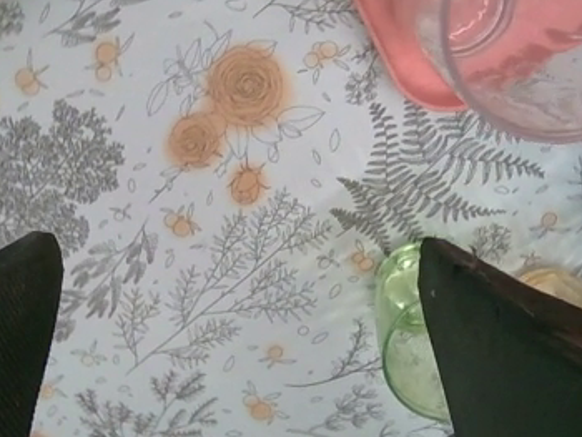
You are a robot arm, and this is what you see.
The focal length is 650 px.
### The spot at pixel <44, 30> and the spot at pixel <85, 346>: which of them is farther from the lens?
the spot at pixel <85, 346>

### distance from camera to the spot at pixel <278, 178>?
~14.5in

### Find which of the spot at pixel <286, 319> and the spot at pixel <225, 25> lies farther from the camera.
the spot at pixel <286, 319>

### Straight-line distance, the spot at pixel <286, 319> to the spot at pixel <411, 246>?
~3.4in

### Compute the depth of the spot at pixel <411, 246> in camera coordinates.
~15.1in

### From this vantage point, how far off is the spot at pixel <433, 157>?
~14.5in

